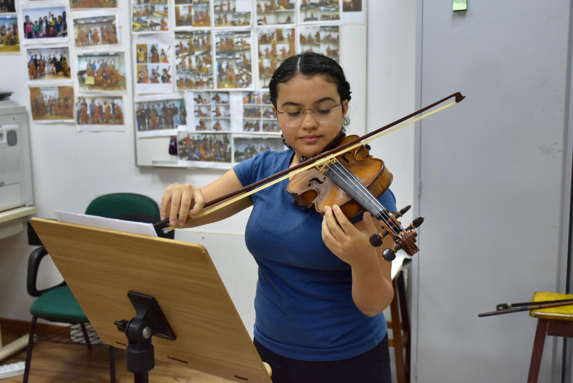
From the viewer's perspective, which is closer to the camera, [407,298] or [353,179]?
[353,179]

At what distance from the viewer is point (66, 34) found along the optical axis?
274 centimetres

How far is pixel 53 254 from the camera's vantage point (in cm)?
94

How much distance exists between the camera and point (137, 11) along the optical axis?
8.45 ft

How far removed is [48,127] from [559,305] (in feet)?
8.93

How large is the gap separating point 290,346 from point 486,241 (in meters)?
1.08

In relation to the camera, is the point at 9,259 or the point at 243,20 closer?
the point at 243,20

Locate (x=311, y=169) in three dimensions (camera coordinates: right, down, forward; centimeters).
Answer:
(6, -5, 122)

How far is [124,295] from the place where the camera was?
918mm

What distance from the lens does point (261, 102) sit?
247 cm

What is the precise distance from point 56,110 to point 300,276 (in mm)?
2271

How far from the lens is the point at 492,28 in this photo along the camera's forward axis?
177cm

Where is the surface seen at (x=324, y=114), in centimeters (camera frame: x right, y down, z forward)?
(9, -18, 113)

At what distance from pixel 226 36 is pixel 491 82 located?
1302mm

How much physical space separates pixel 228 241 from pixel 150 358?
170cm

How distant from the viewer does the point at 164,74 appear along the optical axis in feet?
8.50

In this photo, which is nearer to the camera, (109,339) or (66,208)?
(109,339)

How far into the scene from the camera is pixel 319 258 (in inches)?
43.4

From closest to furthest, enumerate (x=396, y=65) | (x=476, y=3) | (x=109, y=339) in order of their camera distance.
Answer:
(x=109, y=339) → (x=476, y=3) → (x=396, y=65)

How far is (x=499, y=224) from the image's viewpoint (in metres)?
1.87

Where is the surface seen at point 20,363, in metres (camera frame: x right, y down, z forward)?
(-1.44, 0.93, 2.67)

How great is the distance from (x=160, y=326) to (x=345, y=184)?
514 millimetres

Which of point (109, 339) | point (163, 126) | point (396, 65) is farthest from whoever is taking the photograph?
point (163, 126)
